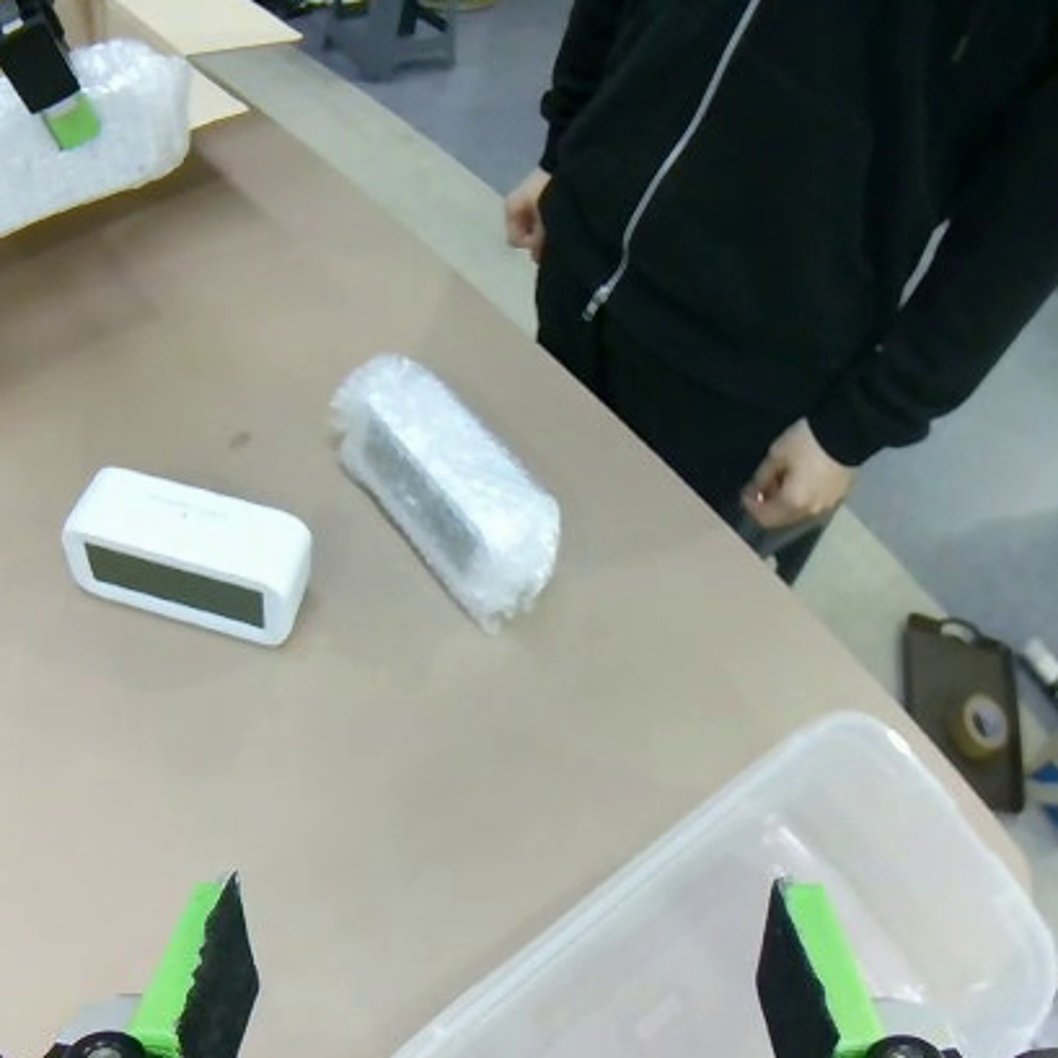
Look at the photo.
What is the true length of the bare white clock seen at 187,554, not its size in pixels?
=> ~14.0 cm
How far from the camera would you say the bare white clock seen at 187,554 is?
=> ~48.8 cm
